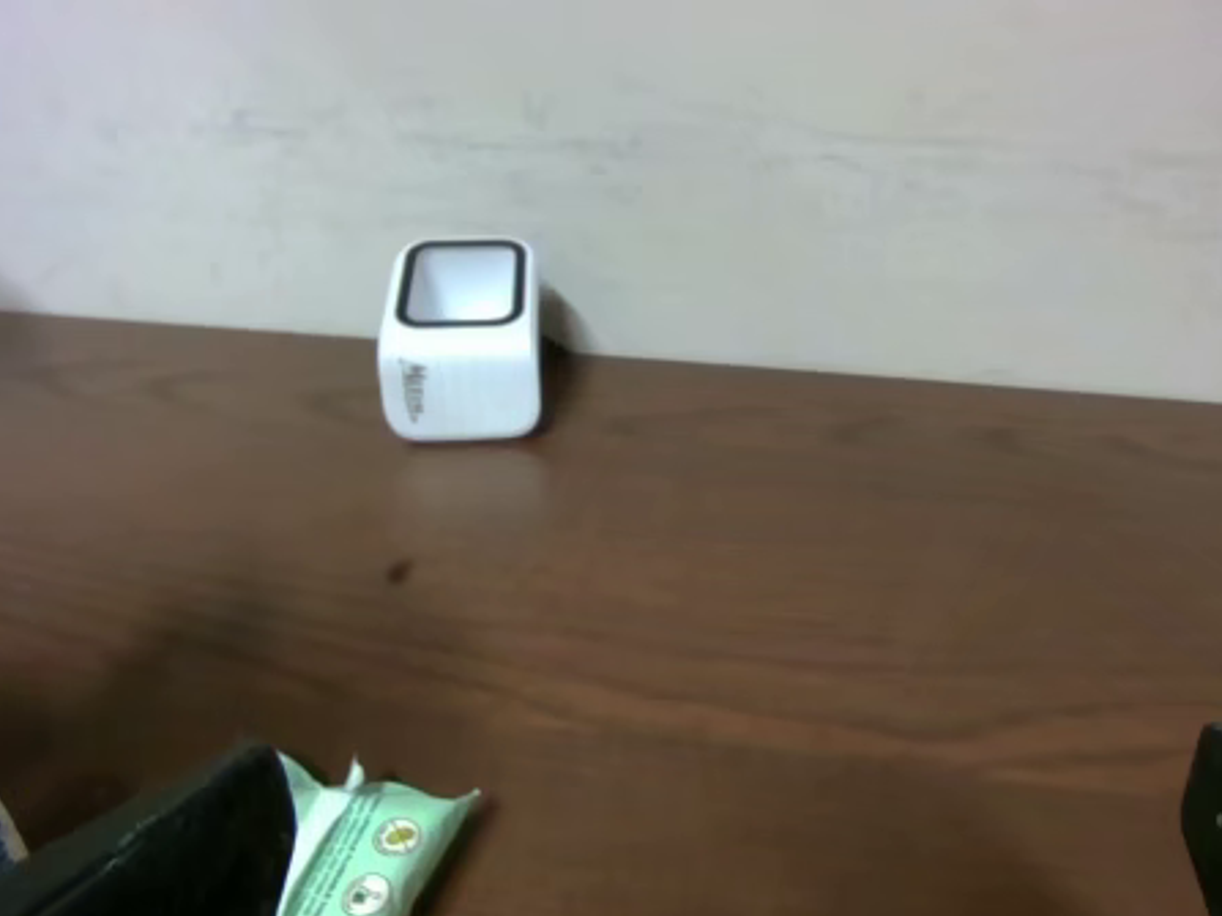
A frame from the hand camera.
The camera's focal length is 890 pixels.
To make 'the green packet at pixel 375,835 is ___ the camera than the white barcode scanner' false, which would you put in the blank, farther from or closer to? farther from
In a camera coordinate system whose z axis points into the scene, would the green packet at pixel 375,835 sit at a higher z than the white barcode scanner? no
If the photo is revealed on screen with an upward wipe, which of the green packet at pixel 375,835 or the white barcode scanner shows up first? the green packet
